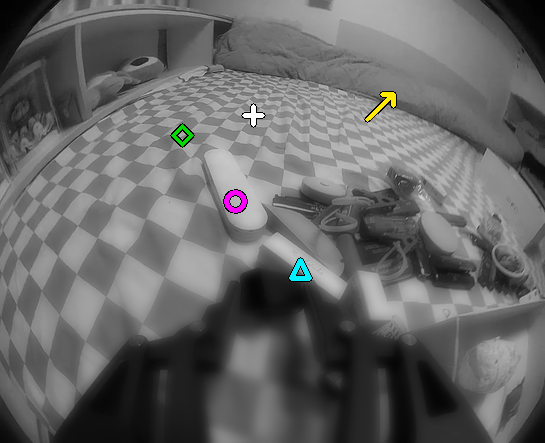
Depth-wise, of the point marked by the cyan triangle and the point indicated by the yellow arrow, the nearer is the point marked by the cyan triangle.
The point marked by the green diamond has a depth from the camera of 11 inches.
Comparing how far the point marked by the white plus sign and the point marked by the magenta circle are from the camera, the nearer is the point marked by the magenta circle.
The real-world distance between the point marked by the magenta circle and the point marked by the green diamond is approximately 7 inches.
